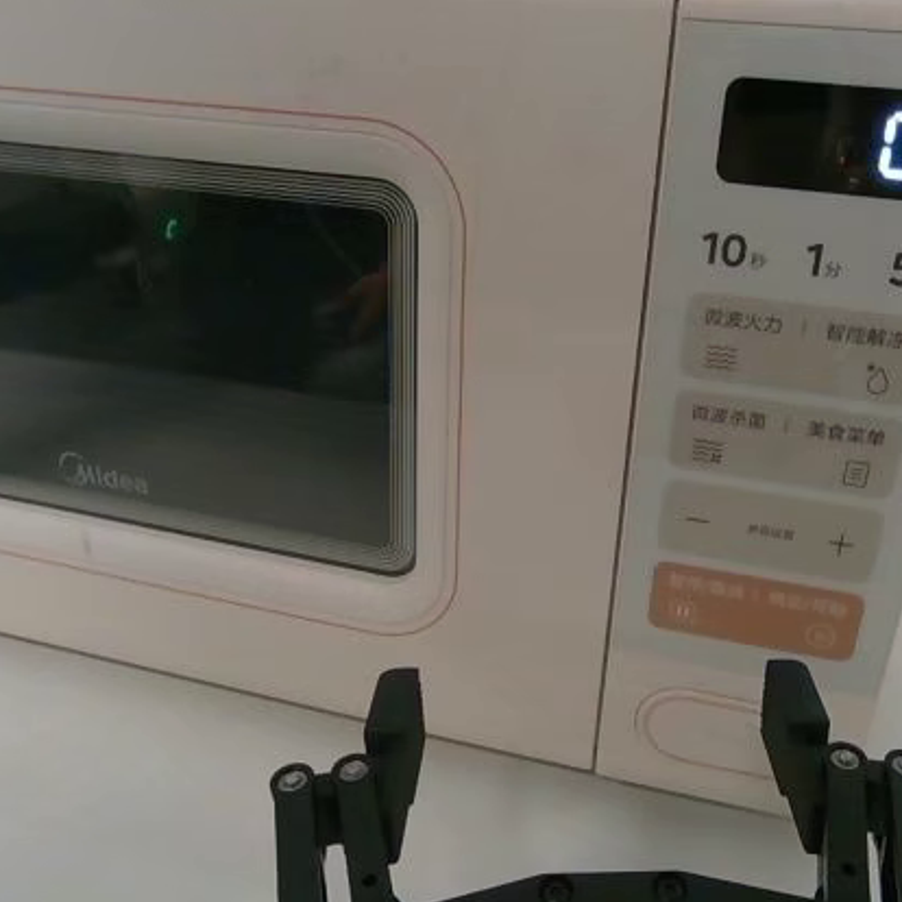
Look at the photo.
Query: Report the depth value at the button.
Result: 265 mm
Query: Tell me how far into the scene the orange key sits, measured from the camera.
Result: 247 mm
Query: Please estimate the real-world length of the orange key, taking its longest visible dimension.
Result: 58 mm
